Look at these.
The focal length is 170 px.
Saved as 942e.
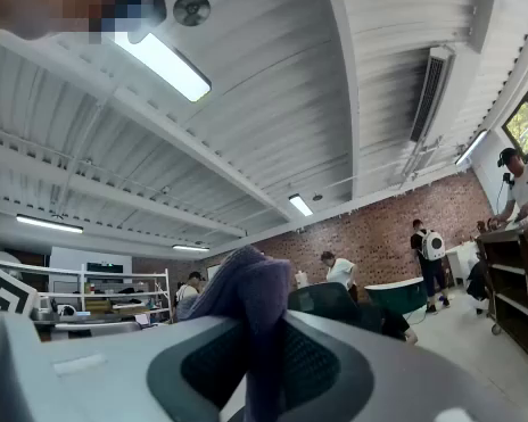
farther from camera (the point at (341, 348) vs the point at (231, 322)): the point at (231, 322)
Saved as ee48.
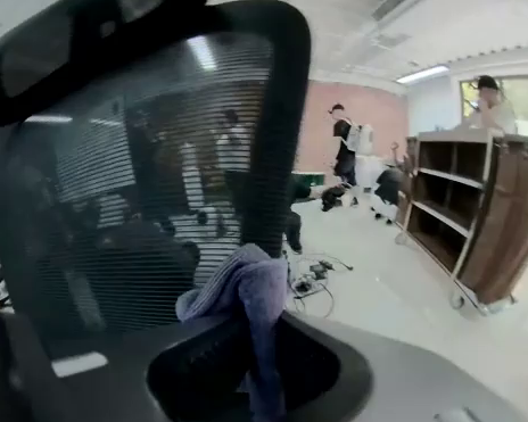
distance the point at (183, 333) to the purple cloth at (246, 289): 3.7 cm
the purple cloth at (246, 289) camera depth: 8.5 cm
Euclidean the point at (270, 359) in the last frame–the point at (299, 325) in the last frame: 3.4 cm
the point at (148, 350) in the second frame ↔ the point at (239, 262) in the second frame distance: 5.8 cm
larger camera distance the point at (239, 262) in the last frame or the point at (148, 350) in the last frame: the point at (239, 262) in the last frame
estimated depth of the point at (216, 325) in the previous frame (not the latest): 7.1 cm
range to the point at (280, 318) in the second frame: 8.4 cm
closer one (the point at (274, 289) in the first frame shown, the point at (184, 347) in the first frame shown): the point at (184, 347) in the first frame shown
